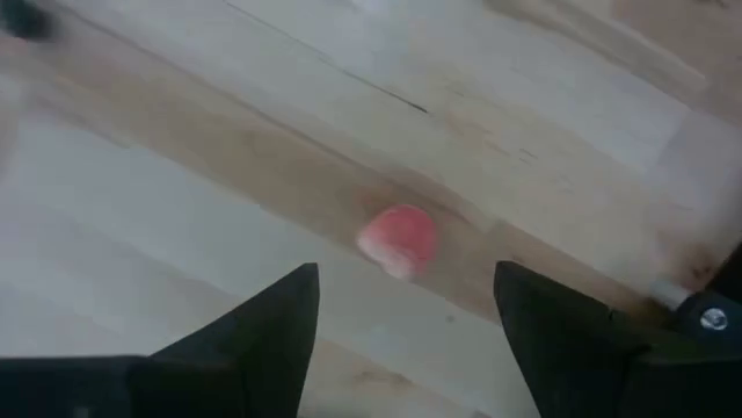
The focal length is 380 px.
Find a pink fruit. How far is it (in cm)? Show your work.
Pixel: (400, 239)
Opposite edges: (376, 214), (425, 264)
Apparent size = √((425 - 376)² + (264 - 214)²) = 70 px
Actual size ≈ 2.9 cm
Depth = focal length · actual size / apparent size = 380 · 2.9 / 70 = 15.7 cm
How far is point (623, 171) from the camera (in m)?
0.156
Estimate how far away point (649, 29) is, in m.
0.143
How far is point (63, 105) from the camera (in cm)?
14.8
